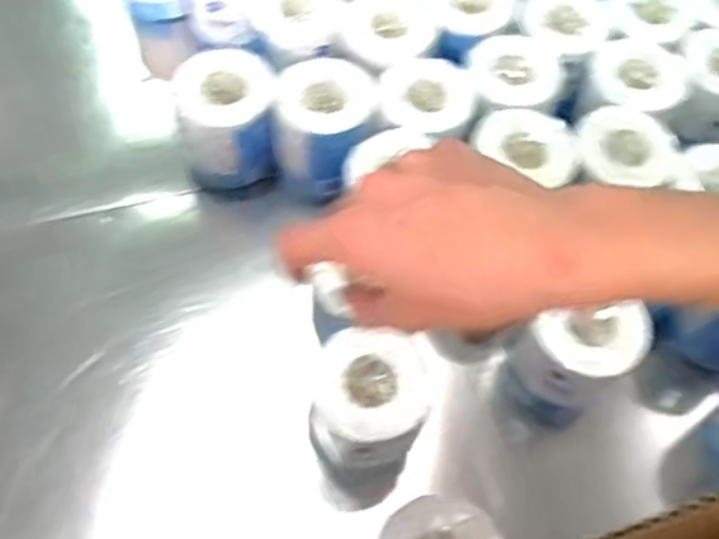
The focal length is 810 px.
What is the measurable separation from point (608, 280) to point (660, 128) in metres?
0.520

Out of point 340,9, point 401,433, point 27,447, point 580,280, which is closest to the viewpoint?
point 580,280

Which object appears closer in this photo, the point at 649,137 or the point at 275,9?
the point at 649,137

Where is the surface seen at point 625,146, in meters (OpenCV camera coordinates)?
(0.251, -0.116, 0.761)

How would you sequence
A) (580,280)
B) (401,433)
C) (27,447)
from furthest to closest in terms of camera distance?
(27,447) > (401,433) > (580,280)

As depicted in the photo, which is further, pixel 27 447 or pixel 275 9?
pixel 275 9

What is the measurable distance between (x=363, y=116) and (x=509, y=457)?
0.352 metres

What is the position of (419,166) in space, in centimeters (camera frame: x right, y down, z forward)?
(2.5, -4.4, 34.2)

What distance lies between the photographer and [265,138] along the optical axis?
80.7cm

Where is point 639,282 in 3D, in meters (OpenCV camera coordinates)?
(0.102, 0.004, 0.295)

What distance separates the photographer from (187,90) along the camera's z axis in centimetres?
78.5

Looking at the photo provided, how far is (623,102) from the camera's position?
2.612ft

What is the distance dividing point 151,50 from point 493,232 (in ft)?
2.422

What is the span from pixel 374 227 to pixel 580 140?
493 millimetres

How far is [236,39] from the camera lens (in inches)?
34.79

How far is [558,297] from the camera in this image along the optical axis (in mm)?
309

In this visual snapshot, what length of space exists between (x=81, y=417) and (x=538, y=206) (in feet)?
1.898

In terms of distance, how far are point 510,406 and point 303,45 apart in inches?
16.54

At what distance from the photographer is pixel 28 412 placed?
74.5 cm

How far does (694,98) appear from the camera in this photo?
81.8cm

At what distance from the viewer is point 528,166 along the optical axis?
2.495ft

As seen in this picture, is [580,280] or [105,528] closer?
[580,280]

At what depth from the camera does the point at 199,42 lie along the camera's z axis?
946 mm
